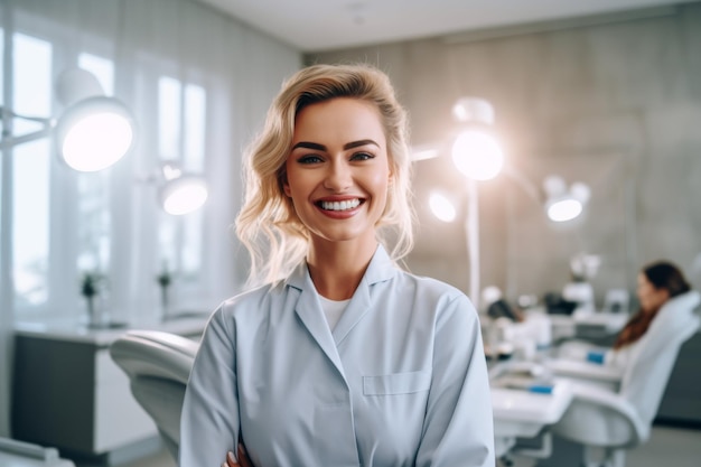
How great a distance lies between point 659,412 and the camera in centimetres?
424

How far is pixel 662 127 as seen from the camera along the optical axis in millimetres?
4633

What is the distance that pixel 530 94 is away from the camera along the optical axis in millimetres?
5094

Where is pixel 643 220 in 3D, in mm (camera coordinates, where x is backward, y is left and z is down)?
(-4648, -2114, -97)

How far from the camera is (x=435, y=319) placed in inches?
44.6

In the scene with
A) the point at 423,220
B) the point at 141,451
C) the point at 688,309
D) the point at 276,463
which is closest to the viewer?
the point at 276,463

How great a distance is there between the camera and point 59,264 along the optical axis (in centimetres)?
359

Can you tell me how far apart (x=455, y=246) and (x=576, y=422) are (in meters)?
2.91

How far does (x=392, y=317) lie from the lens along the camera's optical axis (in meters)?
1.17

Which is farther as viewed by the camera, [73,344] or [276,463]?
[73,344]

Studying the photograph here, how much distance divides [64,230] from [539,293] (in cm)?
340

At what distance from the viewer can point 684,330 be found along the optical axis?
2.75 meters

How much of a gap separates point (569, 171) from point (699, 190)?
34.8 inches

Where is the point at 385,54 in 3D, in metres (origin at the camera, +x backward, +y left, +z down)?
(-5.68, -0.31, -1.58)

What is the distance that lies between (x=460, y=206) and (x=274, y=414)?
1.95m

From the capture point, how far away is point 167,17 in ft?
14.4

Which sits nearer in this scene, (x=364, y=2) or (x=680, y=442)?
(x=680, y=442)

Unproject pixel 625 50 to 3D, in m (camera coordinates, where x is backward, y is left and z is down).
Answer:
(-4.80, -2.05, -1.36)

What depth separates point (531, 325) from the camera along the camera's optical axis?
3158 mm

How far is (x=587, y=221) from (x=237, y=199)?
269cm

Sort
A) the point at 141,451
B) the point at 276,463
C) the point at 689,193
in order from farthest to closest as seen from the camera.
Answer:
the point at 689,193 → the point at 141,451 → the point at 276,463

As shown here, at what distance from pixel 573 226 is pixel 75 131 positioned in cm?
405
